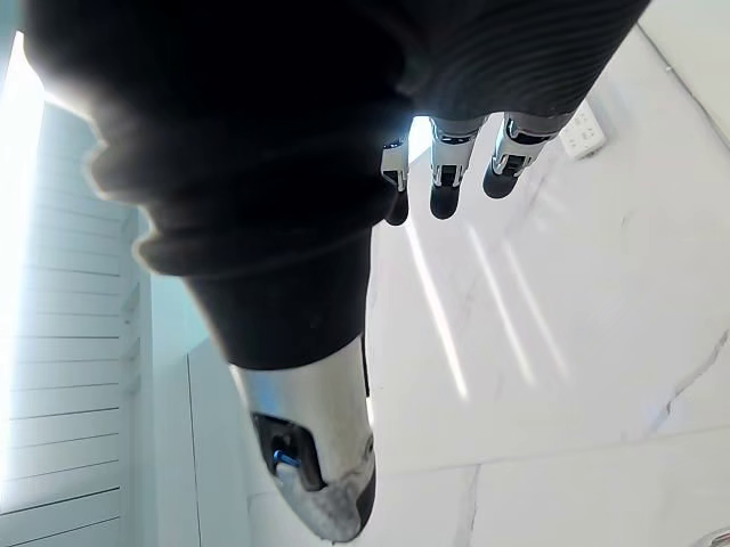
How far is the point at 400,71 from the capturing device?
0.225 feet

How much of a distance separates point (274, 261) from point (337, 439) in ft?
0.134

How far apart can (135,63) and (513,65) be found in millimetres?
73

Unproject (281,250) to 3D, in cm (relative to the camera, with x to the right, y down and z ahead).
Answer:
(-1.1, -0.5, 5.2)

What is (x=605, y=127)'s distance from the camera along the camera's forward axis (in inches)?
23.50

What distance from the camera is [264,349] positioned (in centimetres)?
6.2

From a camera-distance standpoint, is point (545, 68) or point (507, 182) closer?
point (545, 68)

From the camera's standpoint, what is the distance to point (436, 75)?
0.253 ft

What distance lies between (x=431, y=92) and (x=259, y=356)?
0.070 m

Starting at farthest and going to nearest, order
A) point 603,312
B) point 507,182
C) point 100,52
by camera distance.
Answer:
1. point 603,312
2. point 507,182
3. point 100,52

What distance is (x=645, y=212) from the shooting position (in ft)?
1.811

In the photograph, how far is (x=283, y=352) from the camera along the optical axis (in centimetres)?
6.2

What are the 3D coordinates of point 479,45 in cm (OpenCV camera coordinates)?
(2.5, -4.9, 7.0)

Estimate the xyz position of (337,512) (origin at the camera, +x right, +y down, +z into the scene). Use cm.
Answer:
(-0.4, 4.8, 7.2)

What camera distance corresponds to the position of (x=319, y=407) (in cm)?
6.8

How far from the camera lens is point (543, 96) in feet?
0.278

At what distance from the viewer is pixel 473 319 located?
76.1cm

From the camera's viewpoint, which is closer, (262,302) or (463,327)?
(262,302)

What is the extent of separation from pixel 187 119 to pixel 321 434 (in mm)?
59

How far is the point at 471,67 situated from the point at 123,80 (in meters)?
0.068

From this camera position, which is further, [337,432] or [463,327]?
[463,327]

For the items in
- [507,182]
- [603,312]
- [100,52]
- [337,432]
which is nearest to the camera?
[100,52]
